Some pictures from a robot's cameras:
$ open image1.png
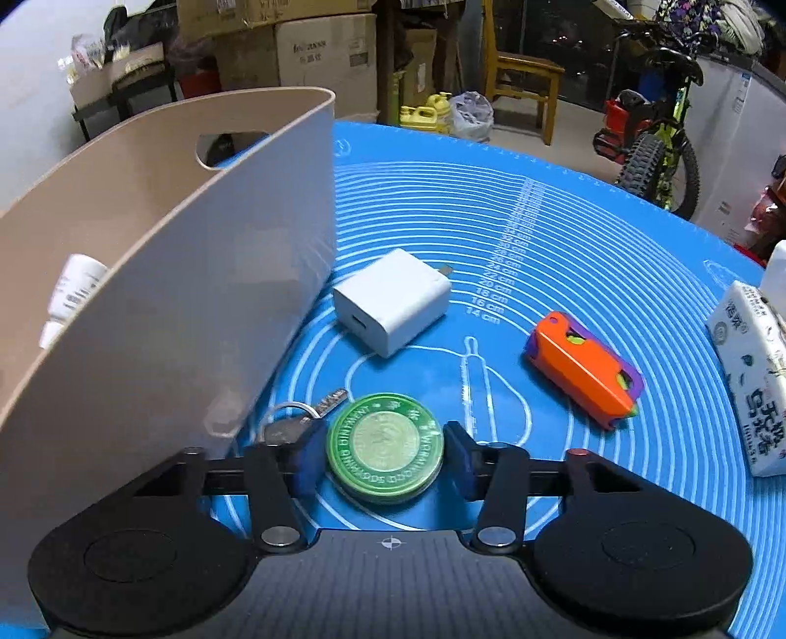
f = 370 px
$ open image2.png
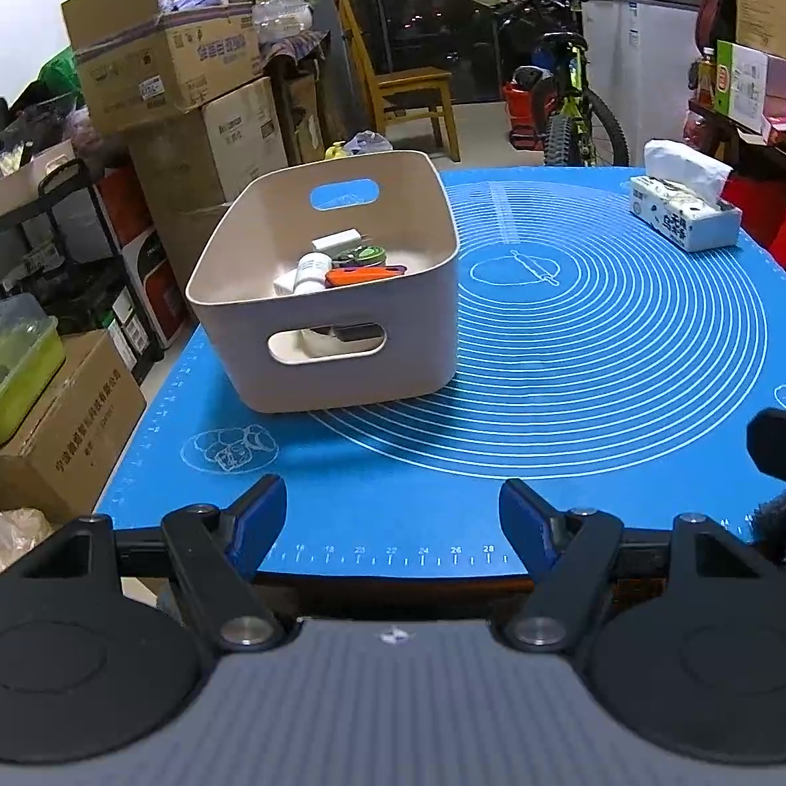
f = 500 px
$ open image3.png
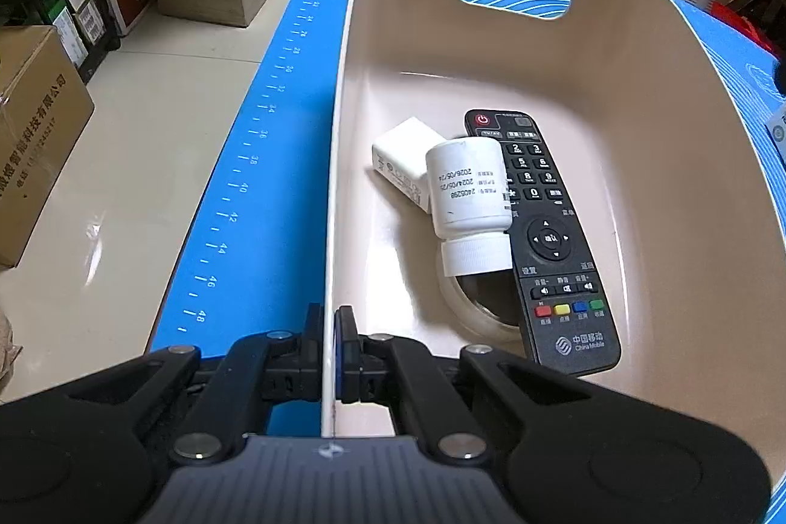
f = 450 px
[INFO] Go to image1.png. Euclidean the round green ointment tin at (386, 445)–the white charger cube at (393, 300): 0.083 metres.
